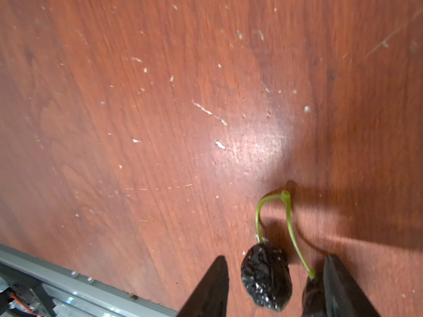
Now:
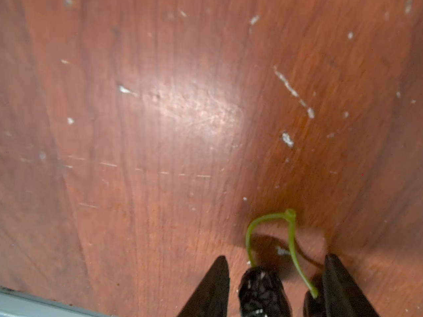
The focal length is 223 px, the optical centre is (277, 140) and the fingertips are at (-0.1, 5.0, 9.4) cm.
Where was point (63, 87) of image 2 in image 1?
[112, 148]
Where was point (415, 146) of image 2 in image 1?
[302, 124]
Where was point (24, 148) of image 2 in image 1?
[108, 188]
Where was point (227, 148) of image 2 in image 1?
[192, 161]
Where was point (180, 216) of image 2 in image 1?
[188, 218]
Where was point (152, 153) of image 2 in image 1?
[159, 176]
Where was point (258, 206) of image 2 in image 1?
[227, 200]
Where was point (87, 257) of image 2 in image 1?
[155, 262]
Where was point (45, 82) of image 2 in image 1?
[105, 147]
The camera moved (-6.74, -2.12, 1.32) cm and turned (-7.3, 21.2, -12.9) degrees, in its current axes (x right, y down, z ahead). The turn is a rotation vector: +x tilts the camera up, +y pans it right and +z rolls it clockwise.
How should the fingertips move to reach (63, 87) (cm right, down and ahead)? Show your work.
In image 1: (112, 148)
Lens distortion: small
Without the rotation = (112, 148) rotated by (7.3, -21.2, 12.9) degrees = (-73, 47)
Disparity in x = -73 - 63 = -136 px
Pixels from centre = -73 - 277 = -350 px
Depth = (focal length * move right - pixels from centre * move ahead) / disparity = (223 * (-6.74) - (-350) * 1.32) / (-136) = (-1503.02 - (-462)) / (-136) = -1041.02 / (-136) = 7.7 cm
Right of the camera = (x - centre x) * depth / focal length = (63 - 277) * 7.7 / 223 = -7.4 cm
Down from the camera = (y - centre y) * depth / focal length = (87 - 140) * 7.7 / 223 = -1.8 cm
From the fingertips = (right, down, depth) - fingertips = (-7.4, -1.8, 7.7) - (-0.1, 5.0, 9.4) = (-7.3, -6.8, -1.7) cm
Between the fingers? no
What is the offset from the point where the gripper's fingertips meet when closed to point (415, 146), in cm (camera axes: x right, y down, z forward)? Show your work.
In image 1: (302, 124)
Lens distortion: small
Without the rotation = (302, 124) rotated by (7.3, -21.2, 12.9) degrees = (225, 91)
Disparity in x = 225 - 415 = -190 px
Pixels from centre = 225 - 277 = -52 px
Depth = (focal length * move right - pixels from centre * move ahead) / disparity = (223 * (-6.74) - (-52) * 1.32) / (-190) = (-1503.02 - (-68.64)) / (-190) = -1434.38 / (-190) = 7.5 cm
Right of the camera = (x - centre x) * depth / focal length = (415 - 277) * 7.5 / 223 = 4.6 cm
Down from the camera = (y - centre y) * depth / focal length = (146 - 140) * 7.5 / 223 = 0.2 cm
From the fingertips = (right, down, depth) - fingertips = (4.6, 0.2, 7.5) - (-0.1, 5.0, 9.4) = (4.7, -4.8, -1.9) cm
Between the fingers? no
